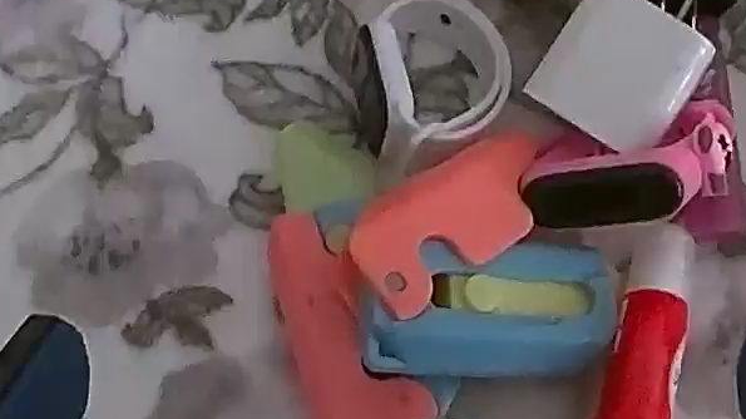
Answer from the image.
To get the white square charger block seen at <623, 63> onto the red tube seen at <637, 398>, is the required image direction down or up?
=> down
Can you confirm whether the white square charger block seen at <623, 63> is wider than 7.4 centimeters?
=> No
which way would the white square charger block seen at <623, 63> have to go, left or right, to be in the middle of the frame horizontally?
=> left
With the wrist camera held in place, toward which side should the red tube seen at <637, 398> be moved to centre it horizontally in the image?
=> left
